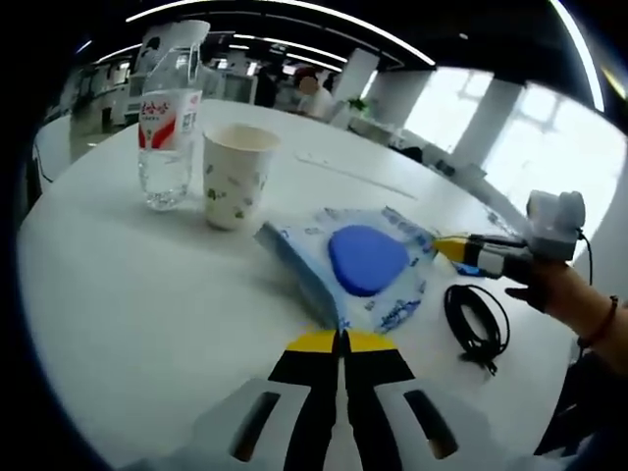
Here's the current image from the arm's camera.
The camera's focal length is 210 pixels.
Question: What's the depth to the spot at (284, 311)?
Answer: about 13.7 cm

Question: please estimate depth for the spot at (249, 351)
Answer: about 10.6 cm

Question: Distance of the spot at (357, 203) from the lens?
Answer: about 30.9 cm

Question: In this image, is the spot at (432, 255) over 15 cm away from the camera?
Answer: yep

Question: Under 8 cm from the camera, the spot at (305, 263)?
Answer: nope

